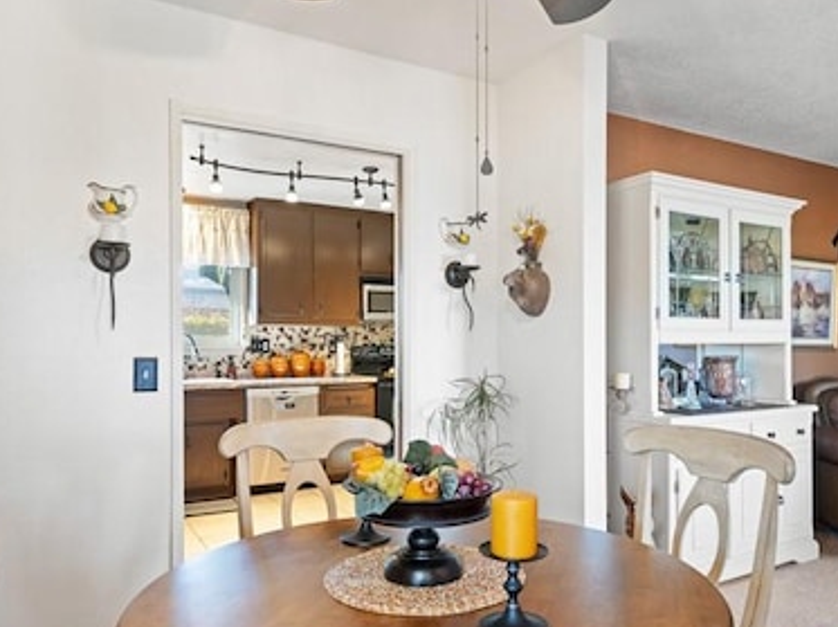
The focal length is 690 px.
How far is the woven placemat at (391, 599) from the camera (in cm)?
138.6
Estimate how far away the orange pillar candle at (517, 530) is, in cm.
115.4
